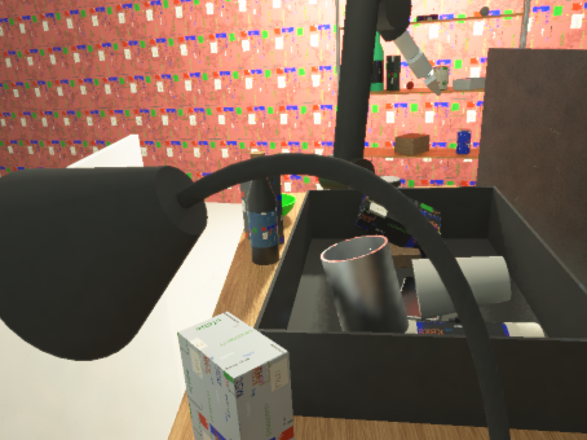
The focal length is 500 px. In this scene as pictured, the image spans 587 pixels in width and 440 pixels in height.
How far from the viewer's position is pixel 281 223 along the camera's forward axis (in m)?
1.128

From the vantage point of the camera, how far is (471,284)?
2.067ft

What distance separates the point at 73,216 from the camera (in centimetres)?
24.5

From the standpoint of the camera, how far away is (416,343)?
1.786 ft

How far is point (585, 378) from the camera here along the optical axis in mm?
532

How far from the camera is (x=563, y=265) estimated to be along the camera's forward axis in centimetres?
69.0

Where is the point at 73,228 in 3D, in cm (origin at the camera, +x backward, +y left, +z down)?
(-24.4, 11.0, 0.5)

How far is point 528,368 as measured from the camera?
536 mm

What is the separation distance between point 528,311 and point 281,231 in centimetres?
53.6

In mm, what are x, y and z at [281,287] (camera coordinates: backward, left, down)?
(-737, 20, 103)

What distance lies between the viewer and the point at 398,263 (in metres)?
0.982

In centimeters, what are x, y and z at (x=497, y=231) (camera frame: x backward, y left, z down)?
(-102.9, -41.4, 2.5)

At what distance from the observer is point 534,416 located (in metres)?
0.555

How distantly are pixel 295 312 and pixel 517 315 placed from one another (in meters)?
0.357

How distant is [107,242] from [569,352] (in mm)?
491
